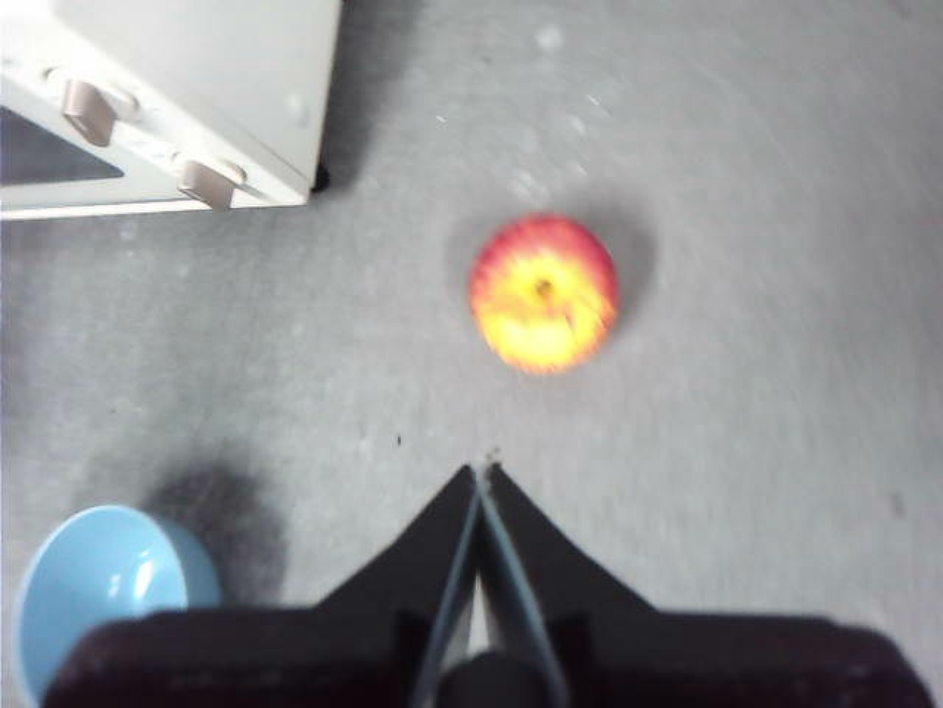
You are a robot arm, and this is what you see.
left or right: which way does the apple go to reach the bowl located at (115, 564)? Answer: left
Is the width of the apple shorter than 10 cm? Write 1 for yes and 0 for no. Answer: 1
If someone slid the bowl located at (115, 564) over to the apple, would it travel up or down in the frame? Answer: up
